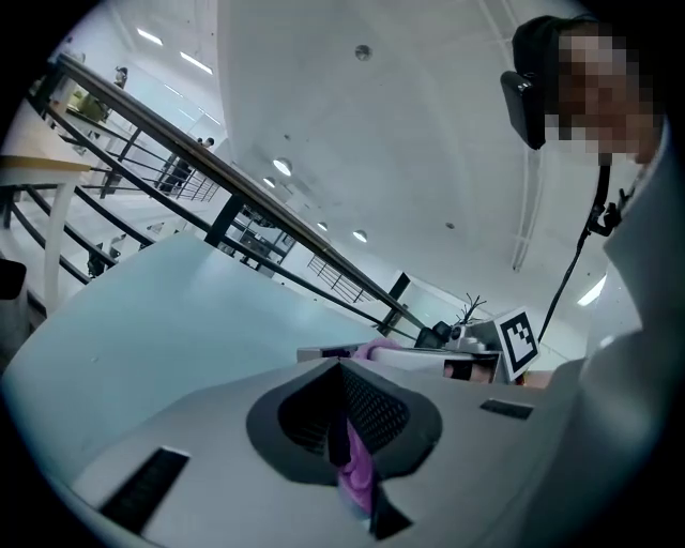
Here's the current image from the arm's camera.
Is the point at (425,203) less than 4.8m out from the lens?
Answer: Yes.
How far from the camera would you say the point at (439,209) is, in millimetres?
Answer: That's 2749mm.
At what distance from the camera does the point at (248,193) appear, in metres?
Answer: Roughly 0.524m from the viewpoint.
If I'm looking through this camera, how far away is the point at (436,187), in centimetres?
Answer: It's about 243.8cm away.
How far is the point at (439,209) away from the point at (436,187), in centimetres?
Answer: ~46.8cm
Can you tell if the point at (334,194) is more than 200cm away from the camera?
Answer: Yes.
